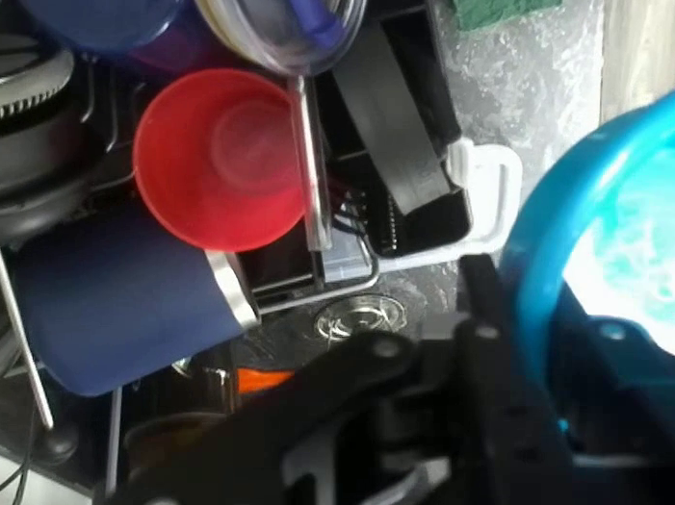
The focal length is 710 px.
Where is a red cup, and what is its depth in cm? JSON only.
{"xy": [218, 173], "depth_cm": 35.8}
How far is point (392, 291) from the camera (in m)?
0.716
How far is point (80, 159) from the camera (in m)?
0.275
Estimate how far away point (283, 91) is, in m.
0.285
